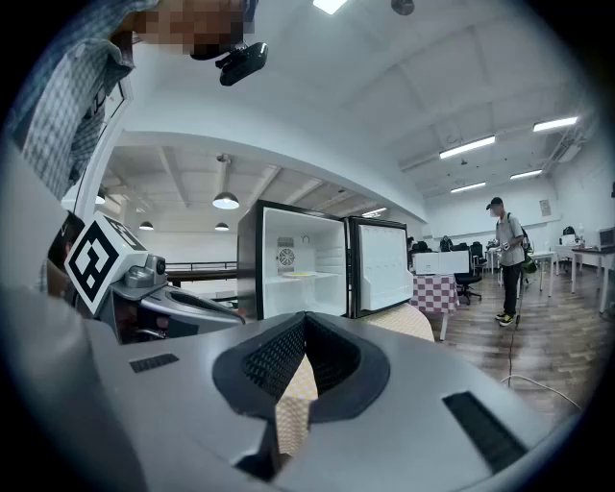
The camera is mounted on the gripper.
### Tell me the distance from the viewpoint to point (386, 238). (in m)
roughly 0.69 meters

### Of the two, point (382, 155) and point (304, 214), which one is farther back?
point (382, 155)

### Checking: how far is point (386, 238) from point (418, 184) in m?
roughly 5.17 meters

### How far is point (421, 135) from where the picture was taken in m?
roughly 2.23 meters

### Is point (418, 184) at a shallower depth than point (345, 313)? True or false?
false

